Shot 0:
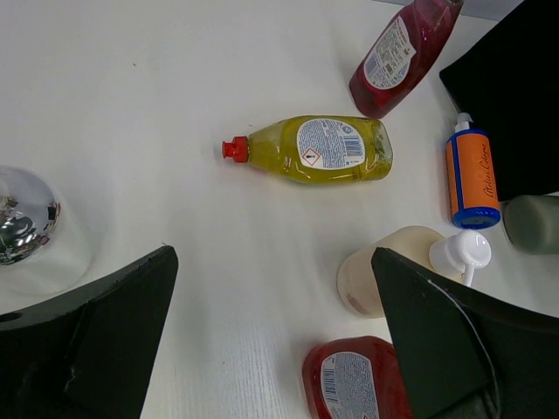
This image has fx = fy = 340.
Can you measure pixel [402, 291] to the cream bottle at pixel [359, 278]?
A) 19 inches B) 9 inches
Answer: B
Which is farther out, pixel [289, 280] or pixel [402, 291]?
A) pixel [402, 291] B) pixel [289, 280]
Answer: B
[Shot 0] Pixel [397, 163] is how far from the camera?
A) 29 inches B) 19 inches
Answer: B
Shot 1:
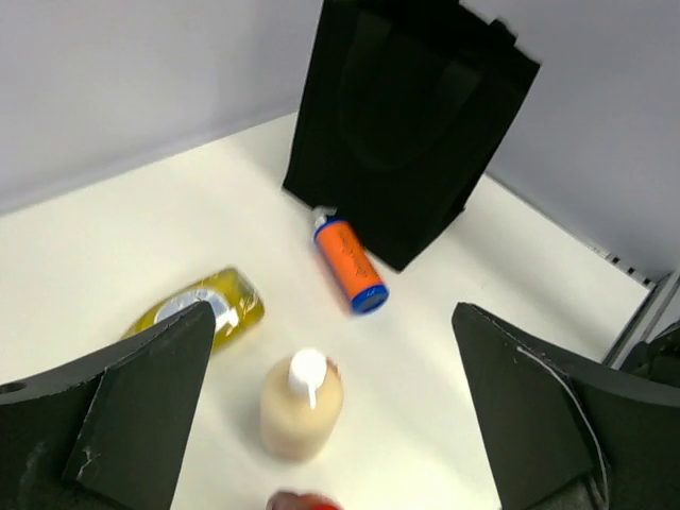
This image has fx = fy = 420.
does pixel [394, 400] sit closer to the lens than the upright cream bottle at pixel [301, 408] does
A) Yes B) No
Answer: B
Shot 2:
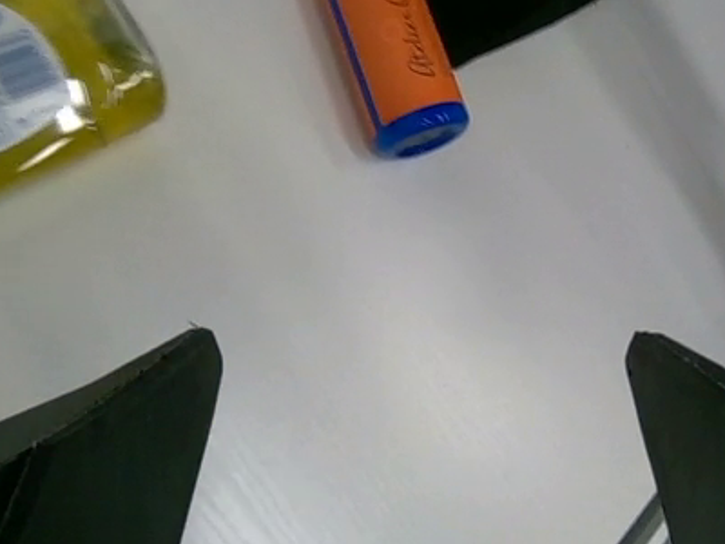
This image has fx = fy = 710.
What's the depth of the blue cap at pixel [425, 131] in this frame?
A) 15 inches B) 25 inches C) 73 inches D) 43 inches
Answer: A
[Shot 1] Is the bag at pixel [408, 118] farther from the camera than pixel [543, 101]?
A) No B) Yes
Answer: A
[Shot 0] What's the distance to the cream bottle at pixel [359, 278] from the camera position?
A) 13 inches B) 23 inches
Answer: A
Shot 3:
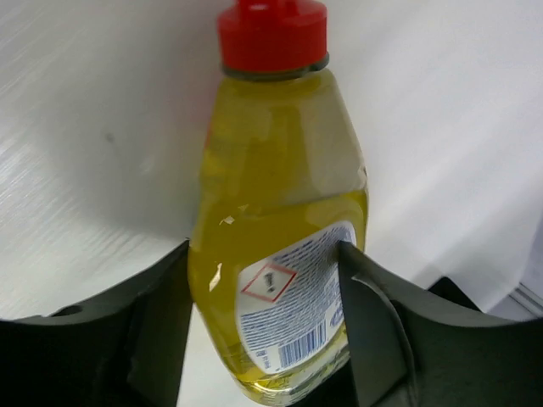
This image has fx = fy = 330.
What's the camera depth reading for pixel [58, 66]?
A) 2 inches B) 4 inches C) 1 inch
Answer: B
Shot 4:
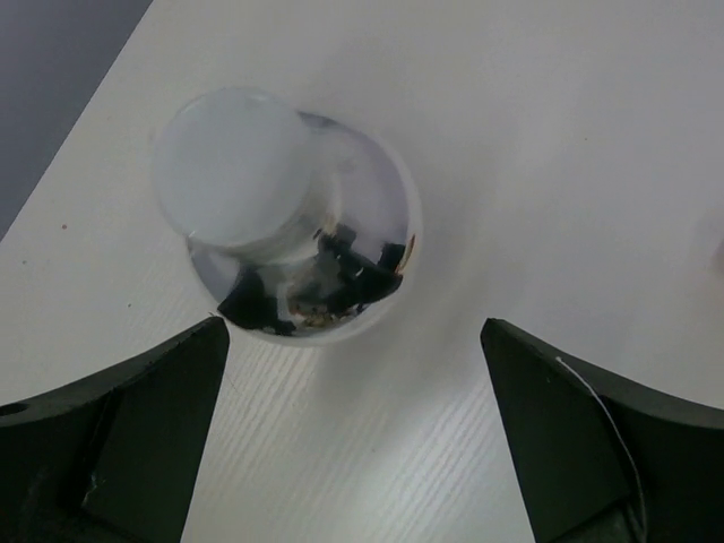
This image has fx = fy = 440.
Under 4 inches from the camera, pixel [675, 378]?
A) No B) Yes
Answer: A
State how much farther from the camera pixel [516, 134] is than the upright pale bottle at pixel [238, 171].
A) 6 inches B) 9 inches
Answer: A
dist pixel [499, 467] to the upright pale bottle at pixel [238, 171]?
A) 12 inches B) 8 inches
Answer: B
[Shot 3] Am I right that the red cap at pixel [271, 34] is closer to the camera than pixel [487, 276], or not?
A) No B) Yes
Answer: B
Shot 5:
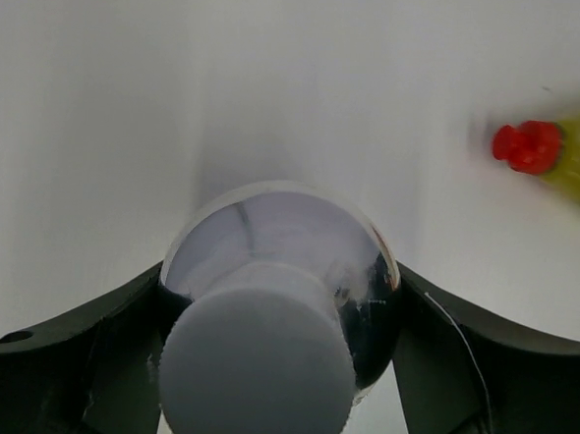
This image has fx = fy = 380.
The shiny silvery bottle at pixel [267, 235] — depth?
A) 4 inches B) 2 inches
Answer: A
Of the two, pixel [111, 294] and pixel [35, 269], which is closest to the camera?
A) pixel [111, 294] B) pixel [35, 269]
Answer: A
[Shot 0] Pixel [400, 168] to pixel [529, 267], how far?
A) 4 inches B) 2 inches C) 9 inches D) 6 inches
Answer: C
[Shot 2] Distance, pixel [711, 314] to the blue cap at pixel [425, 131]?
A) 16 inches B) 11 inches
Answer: B
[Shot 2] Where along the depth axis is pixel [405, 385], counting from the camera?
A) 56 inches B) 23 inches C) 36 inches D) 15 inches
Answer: D
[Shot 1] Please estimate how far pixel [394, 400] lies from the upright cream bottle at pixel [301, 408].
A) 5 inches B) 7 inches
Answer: B
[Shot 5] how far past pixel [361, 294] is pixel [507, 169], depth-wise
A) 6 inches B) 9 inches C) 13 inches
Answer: A
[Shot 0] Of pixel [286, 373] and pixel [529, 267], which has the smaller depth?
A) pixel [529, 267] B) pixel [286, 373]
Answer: B
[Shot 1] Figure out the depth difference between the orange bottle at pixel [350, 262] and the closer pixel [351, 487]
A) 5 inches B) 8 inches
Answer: A
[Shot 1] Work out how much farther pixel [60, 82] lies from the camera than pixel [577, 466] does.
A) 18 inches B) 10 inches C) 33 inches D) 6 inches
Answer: A
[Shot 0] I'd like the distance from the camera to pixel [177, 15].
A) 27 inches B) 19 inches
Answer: B
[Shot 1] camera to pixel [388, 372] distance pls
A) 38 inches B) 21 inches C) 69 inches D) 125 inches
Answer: B
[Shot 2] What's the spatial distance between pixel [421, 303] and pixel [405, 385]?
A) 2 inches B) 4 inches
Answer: A
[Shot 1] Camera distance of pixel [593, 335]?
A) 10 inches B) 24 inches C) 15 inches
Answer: B
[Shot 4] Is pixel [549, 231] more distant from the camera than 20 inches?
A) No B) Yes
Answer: A
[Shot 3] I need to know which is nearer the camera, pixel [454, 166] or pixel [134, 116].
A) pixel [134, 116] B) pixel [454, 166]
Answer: A
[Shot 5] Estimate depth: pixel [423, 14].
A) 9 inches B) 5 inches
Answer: A
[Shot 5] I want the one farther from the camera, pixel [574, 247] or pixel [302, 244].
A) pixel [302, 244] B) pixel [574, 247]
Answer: B
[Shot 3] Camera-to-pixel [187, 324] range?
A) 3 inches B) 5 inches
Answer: B
